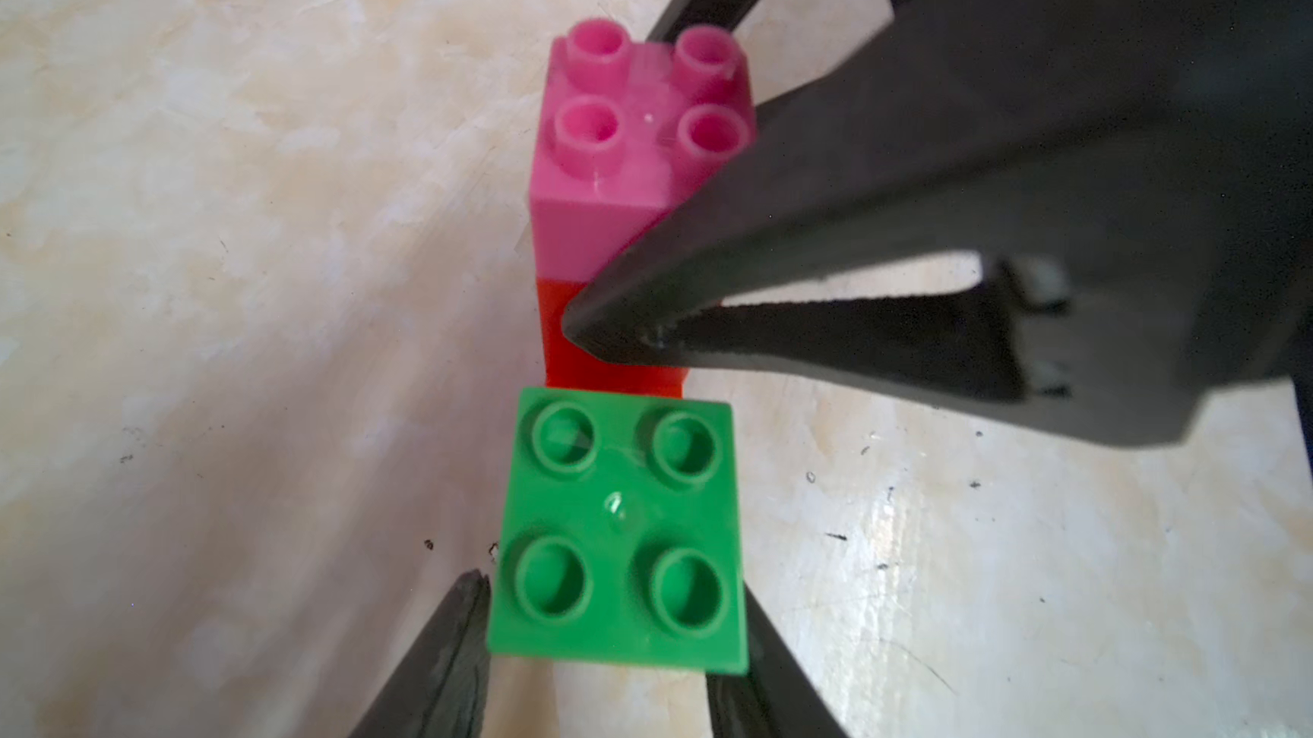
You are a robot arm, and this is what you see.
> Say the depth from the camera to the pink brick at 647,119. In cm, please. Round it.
7 cm
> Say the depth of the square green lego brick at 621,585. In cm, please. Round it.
6 cm
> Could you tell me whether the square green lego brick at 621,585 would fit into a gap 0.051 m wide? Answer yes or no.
yes
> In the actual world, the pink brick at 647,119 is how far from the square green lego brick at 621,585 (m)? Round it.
0.06 m
